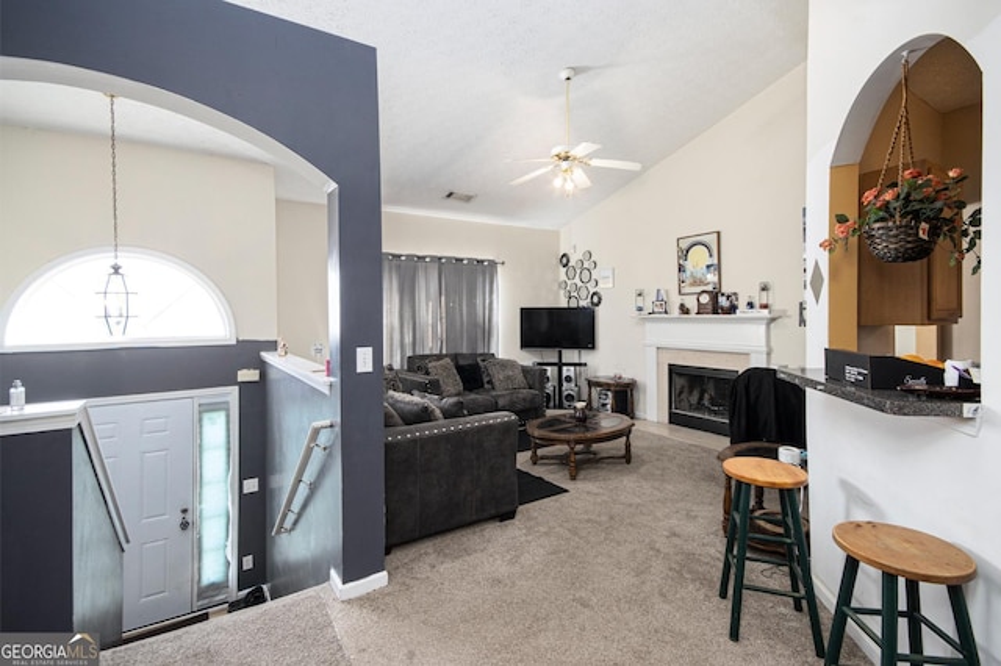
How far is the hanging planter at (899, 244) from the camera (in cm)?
169.2
